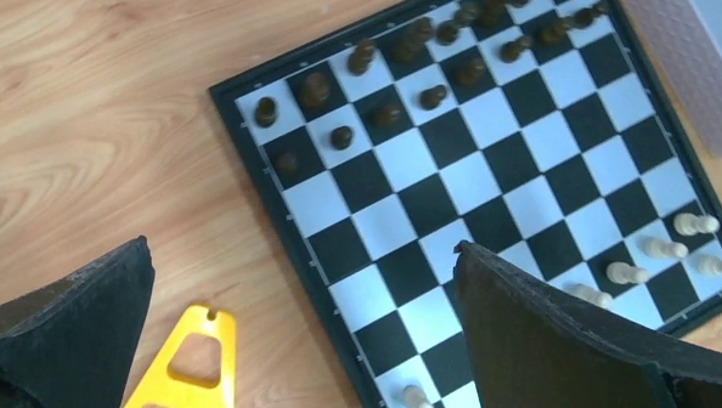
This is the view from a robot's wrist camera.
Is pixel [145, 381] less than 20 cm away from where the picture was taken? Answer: nope
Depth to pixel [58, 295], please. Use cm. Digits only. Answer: 9.4
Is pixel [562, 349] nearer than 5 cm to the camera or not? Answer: nope
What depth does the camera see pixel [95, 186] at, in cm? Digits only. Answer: 34.9
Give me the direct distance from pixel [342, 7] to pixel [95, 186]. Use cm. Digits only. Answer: 22.3
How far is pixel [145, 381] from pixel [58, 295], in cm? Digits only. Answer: 27.7
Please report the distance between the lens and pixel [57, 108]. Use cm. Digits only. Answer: 34.5
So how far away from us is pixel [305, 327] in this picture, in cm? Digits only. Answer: 37.8
